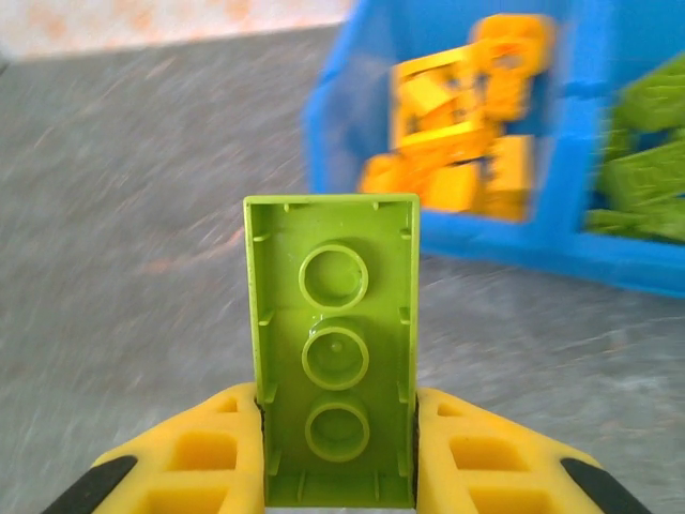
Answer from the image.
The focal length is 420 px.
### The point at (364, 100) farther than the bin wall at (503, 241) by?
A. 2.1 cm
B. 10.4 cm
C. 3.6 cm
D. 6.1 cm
D

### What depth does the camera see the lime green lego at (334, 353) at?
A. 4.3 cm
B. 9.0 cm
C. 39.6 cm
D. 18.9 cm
B

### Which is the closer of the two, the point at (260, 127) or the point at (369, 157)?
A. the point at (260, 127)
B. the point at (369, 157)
B

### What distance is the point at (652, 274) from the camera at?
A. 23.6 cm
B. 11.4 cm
A

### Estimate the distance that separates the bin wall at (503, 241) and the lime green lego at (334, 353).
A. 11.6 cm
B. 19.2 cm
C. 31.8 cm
B

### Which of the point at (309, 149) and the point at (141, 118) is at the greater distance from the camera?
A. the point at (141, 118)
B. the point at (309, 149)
A

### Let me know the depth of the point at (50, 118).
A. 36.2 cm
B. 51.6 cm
B

